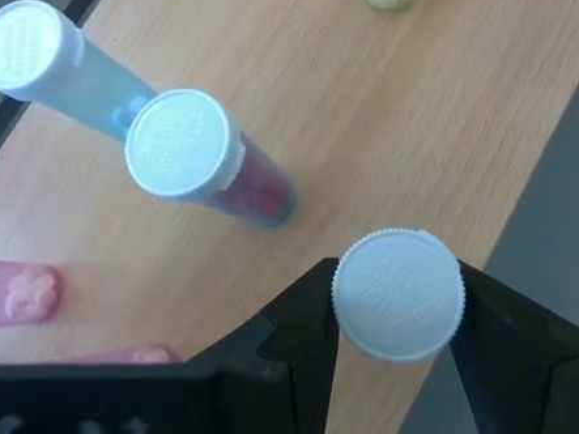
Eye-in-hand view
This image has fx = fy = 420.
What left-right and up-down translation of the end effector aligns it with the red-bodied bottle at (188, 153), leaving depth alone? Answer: Translate 4.8 cm left and 3.3 cm up.
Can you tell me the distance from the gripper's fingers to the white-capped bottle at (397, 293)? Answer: 2.2 cm from the fingertips.
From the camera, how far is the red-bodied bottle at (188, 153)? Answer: Roughly 9.6 cm from the viewpoint.
